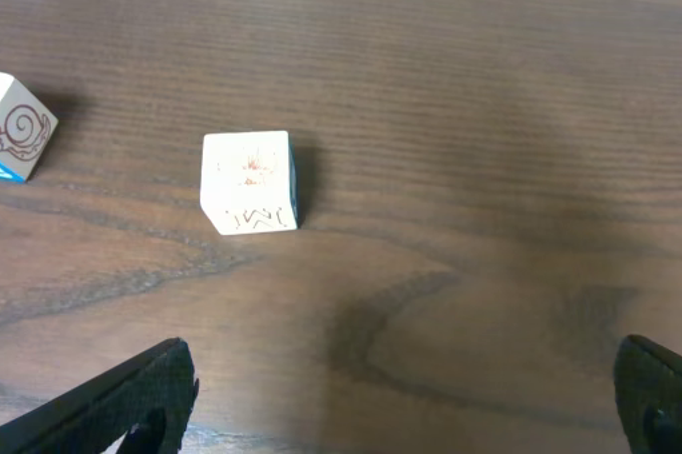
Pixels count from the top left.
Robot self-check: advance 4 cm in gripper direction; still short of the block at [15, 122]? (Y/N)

Y.

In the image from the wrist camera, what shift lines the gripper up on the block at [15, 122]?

14.3 cm left, then 3.5 cm up.

